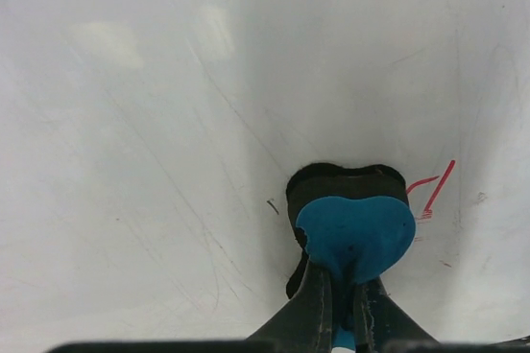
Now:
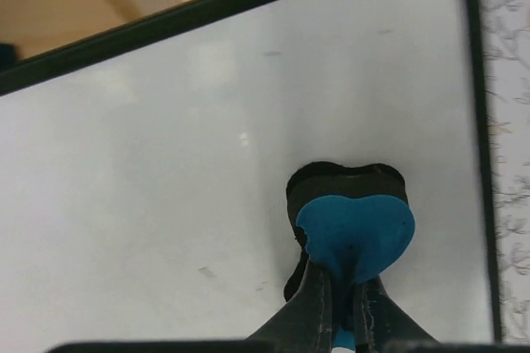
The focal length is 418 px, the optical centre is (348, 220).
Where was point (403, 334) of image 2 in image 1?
on the gripper
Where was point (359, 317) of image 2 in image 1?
on the gripper
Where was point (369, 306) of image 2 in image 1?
on the gripper
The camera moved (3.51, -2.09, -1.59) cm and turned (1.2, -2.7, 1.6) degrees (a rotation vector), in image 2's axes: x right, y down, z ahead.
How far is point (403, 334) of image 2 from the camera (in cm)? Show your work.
Match in image 1: it moves with the camera, so can't triangulate
Estimated depth ≈ 8.2 cm
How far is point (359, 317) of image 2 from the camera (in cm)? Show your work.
Match in image 1: it moves with the camera, so can't triangulate
Estimated depth ≈ 9.3 cm
